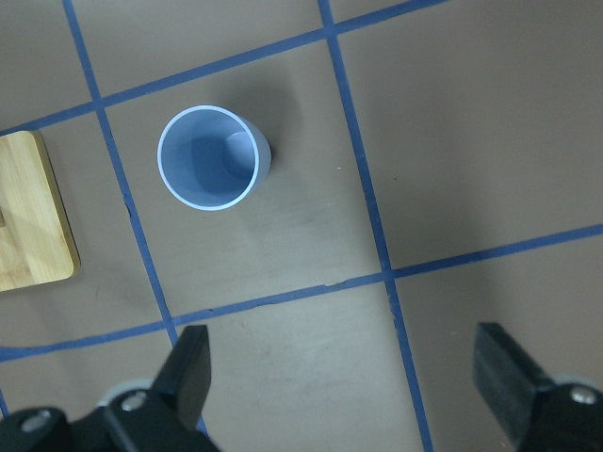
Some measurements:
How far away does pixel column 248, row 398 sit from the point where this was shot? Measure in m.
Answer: It's 0.481m away.
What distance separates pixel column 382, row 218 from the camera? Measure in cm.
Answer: Estimated at 42.7cm.
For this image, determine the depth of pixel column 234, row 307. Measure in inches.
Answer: Somewhere near 18.2in.
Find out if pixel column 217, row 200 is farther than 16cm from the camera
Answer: yes
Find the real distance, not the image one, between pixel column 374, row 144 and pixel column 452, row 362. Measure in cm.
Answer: I get 23.3cm.
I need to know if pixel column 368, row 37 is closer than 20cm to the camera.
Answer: no
